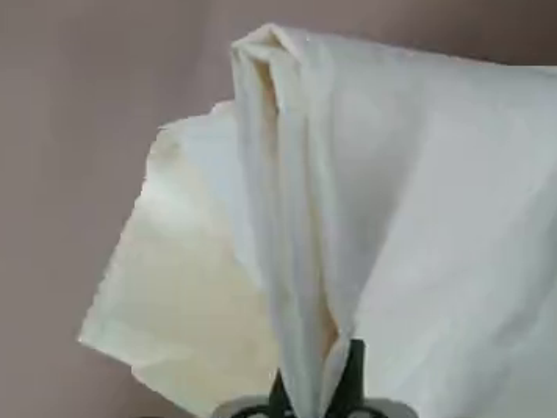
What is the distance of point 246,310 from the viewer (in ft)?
0.728

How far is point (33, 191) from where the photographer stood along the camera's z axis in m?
0.407

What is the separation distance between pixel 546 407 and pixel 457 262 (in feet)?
0.364

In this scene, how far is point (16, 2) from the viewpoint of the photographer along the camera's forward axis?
381 millimetres

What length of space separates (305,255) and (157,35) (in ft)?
0.838

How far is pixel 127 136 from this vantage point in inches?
14.72

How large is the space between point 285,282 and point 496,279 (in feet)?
0.452

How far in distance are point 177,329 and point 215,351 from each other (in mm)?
17

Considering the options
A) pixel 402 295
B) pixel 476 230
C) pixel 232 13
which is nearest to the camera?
pixel 402 295

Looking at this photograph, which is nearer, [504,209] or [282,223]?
[282,223]

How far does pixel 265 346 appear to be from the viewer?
0.220 m

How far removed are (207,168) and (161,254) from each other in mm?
38

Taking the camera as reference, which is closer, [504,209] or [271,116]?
[271,116]

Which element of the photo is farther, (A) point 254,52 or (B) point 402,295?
(B) point 402,295

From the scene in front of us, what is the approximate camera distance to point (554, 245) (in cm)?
24.7

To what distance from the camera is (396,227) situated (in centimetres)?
15.7

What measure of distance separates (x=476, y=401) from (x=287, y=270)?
0.161 m

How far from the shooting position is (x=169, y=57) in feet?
1.157

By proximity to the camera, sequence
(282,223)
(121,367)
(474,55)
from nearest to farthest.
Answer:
(282,223)
(474,55)
(121,367)

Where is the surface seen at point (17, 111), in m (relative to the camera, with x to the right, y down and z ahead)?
(-0.161, -0.061, 0.398)

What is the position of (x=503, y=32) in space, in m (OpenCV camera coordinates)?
(0.110, -0.087, 0.284)

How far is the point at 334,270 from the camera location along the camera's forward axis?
5.37 inches

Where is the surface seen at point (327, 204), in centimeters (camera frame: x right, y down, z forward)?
(1.1, -0.1, 13.4)
